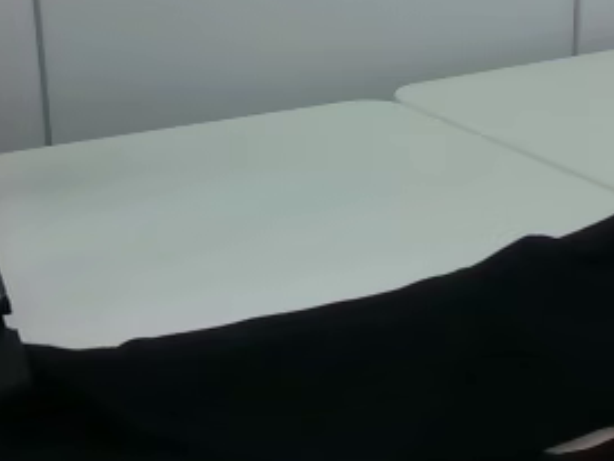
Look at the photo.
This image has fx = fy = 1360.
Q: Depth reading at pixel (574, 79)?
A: 94.8 centimeters.
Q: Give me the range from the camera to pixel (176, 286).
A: 61.2 centimeters.
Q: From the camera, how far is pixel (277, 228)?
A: 67.7 centimeters.
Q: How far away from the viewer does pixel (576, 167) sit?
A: 75.4 centimeters.
